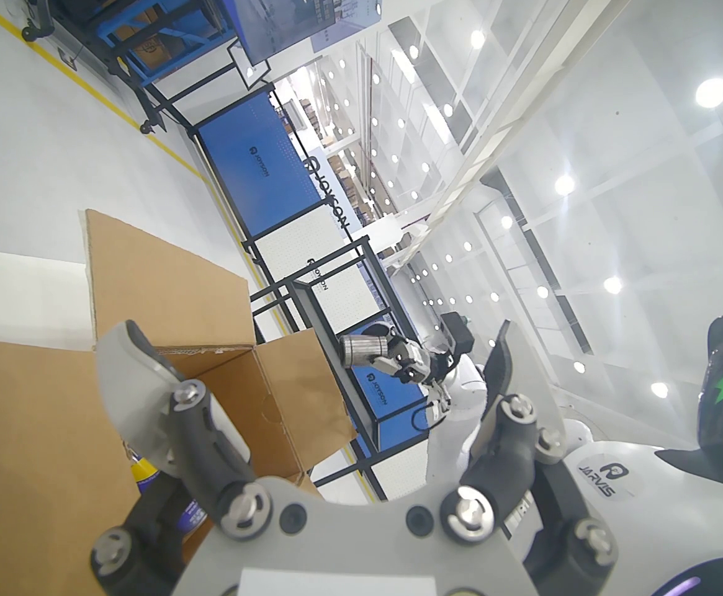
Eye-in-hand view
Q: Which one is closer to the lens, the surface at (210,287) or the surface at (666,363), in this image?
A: the surface at (210,287)
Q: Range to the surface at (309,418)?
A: about 0.52 metres
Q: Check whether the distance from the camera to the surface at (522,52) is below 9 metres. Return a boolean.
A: true
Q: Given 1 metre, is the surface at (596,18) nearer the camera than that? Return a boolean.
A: false
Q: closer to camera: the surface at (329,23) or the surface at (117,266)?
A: the surface at (117,266)
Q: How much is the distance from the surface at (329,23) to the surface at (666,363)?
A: about 6.42 metres
